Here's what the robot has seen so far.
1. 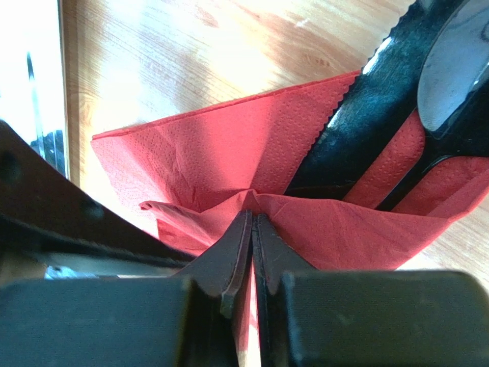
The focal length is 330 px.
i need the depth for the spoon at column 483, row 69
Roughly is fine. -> Approximately 76 mm.
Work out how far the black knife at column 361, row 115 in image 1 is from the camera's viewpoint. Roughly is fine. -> Approximately 99 mm.
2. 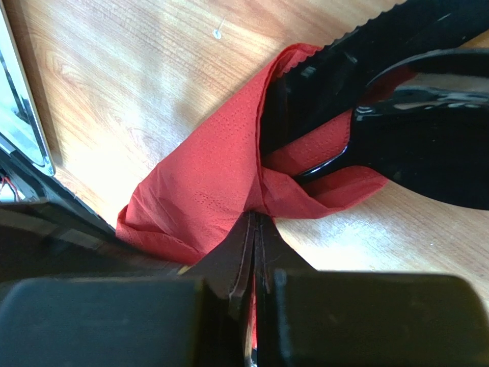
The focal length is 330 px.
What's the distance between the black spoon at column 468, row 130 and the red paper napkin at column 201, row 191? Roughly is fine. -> Approximately 104 mm.
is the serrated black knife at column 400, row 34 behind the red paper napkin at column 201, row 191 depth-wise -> No.
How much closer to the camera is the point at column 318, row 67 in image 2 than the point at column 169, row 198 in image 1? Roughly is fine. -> 92 mm.
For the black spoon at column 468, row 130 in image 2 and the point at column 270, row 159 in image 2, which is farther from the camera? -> The point at column 270, row 159 in image 2.
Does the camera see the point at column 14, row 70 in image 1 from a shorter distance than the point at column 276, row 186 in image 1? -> No.
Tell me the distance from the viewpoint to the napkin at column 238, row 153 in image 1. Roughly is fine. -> Approximately 135 mm.
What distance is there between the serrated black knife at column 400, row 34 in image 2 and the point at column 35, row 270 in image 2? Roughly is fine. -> Approximately 123 mm.
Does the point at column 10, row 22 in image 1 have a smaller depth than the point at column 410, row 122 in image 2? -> No.
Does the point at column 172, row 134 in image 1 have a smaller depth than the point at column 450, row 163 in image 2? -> No.
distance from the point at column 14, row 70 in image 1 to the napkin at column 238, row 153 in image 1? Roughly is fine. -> Approximately 175 mm.
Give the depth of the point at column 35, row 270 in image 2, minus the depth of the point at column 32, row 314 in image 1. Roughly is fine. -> 74 mm.
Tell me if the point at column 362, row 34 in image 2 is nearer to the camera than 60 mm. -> No.
